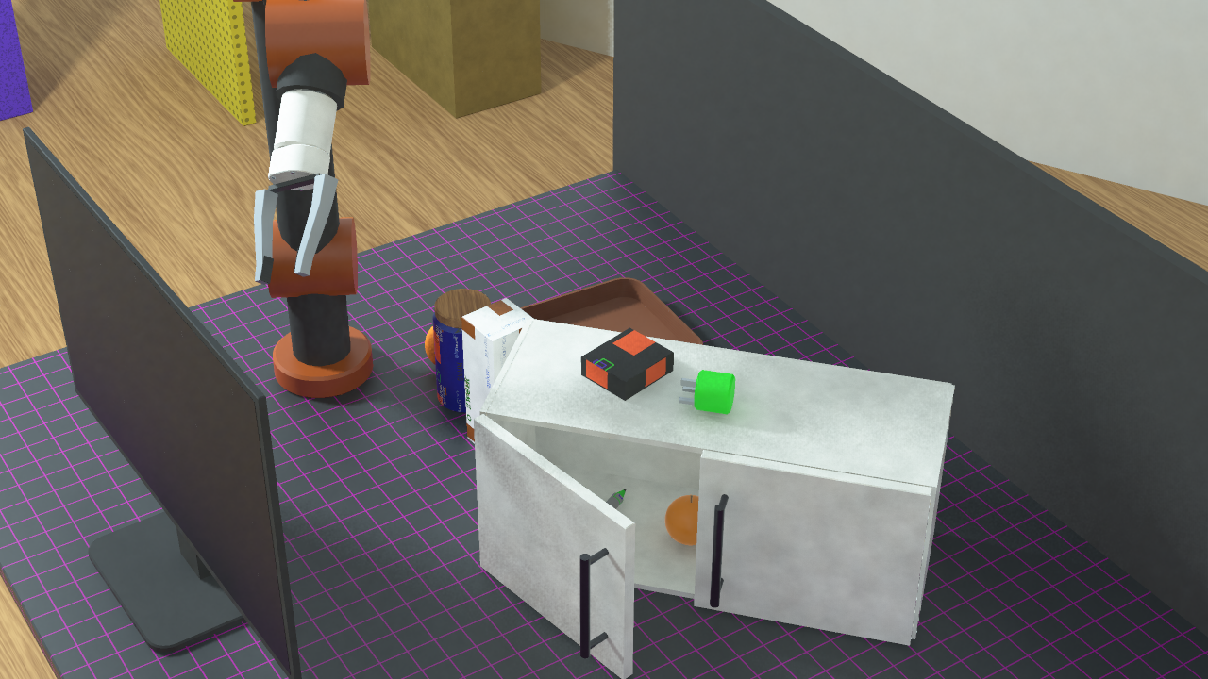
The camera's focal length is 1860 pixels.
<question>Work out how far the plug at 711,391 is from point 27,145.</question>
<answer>83 cm</answer>
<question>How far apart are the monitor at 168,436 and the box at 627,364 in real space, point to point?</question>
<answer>51 cm</answer>
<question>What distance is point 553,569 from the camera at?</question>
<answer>206 cm</answer>
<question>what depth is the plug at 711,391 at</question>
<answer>204 cm</answer>
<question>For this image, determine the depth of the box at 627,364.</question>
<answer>210 cm</answer>
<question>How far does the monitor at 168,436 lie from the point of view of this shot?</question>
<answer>202 cm</answer>
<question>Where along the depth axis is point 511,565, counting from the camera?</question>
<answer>213 cm</answer>
